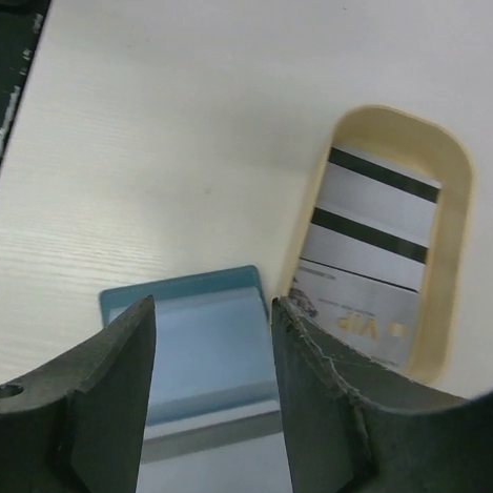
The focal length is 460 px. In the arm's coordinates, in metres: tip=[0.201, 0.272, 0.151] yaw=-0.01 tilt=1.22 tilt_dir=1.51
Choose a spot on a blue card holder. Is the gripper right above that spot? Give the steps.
Blue card holder: at (214, 368)
Where the gripper would land: (185, 351)
Error right in the picture ≈ 0.018 m
Error up in the picture ≈ -0.010 m
Picture right, in the arm's axes = (cos(yaw), sin(yaw)) = (cos(-0.01), sin(-0.01)) = (1.000, -0.010)
Picture up, in the arm's axes = (-sin(yaw), cos(yaw)) = (0.010, 1.000)
Move = error right × picture right + error up × picture up = 0.018 × (1.000, -0.010) + (-0.010) × (0.010, 1.000) = (0.018, -0.010) m
New position = tip + move = (0.201, 0.272) + (0.018, -0.010) = (0.219, 0.262) m
Length of the move = √(0.018² + (-0.010)²) = 0.021 m
Lined up (within 0.02 m)? 0.021 ≥ 0.02, so no
